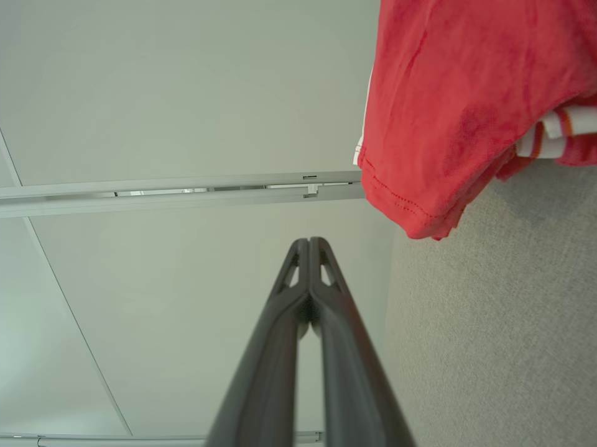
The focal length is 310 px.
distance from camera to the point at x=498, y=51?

10.1 cm

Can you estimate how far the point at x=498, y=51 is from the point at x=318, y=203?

36.3 cm

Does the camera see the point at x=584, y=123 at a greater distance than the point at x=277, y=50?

No

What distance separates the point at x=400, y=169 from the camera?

14.5 cm

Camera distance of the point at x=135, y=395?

62.7 cm

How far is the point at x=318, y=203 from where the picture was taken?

46.1 cm

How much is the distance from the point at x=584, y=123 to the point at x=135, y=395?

78.5 cm

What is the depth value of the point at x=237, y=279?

51.3 cm

